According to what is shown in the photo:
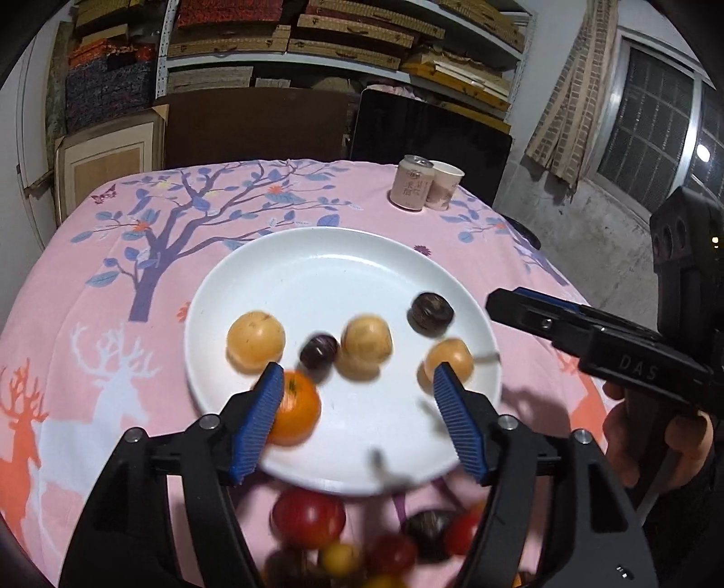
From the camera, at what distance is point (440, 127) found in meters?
1.18

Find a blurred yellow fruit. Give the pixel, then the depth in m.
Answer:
(367,342), 0.188 m

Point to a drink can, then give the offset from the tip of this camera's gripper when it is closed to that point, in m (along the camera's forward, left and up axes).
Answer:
[410, 190], offset (0.320, -0.090, 0.220)

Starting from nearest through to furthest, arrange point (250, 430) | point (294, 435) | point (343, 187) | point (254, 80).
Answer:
point (250, 430) < point (294, 435) < point (343, 187) < point (254, 80)

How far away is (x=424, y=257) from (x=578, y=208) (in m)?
1.46

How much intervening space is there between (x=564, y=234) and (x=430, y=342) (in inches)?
59.93

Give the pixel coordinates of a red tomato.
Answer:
[308, 516]

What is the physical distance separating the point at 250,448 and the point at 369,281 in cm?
23.4

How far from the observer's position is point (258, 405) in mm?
89

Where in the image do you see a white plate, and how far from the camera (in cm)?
[344, 272], 29.4 cm

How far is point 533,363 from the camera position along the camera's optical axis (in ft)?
0.84

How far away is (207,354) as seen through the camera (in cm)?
17.6

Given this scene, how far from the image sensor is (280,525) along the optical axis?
0.10m

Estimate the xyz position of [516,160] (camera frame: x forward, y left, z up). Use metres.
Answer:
(1.416, -1.019, 0.886)

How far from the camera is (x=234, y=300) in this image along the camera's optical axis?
224 mm

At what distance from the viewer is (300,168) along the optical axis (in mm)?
508

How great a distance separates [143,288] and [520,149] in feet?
6.37

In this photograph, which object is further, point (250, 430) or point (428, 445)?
point (428, 445)

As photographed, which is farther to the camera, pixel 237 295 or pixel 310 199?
pixel 310 199

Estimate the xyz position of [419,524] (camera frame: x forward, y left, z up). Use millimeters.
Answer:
(124, -37, -136)

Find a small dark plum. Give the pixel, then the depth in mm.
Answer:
[319,351], 180 mm

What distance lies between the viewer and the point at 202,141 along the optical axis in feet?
3.07

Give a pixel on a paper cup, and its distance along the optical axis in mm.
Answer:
(446, 186), 468 mm
